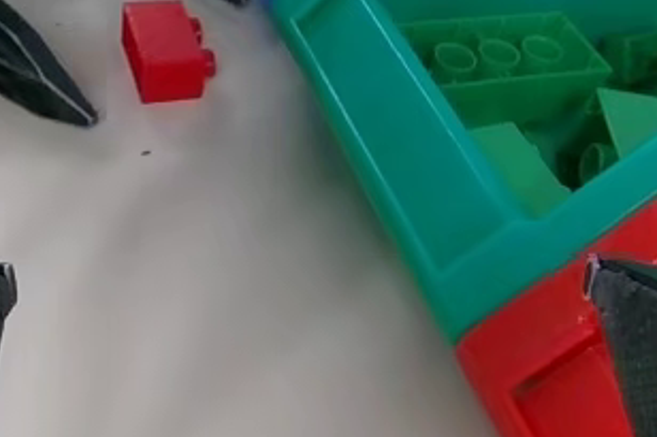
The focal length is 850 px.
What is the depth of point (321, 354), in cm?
21.2
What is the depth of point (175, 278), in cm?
22.3
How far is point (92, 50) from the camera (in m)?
0.28
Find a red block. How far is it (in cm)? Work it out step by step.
Position in the image: (171, 62)
Endpoints: (165, 2), (174, 101)
Span in pixels = sqrt((174 - 165)^2 + (101 - 2)^2) = 99 px
Physical span: about 3.1 cm
Depth = focal length * physical span / span in pixels = 850 * 3.1 / 99 = 26.6 cm
